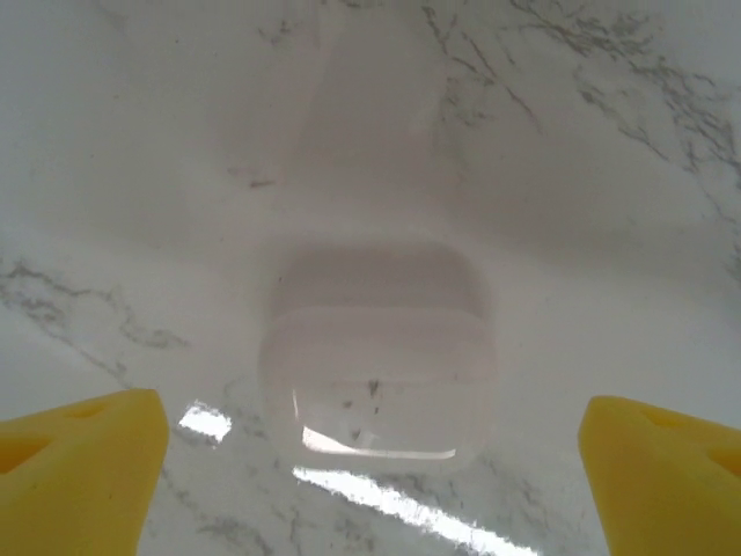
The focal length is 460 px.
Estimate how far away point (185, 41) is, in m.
0.113
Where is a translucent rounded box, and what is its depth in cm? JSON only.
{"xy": [376, 359], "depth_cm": 11.3}
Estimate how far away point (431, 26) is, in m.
0.110
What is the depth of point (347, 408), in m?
0.112
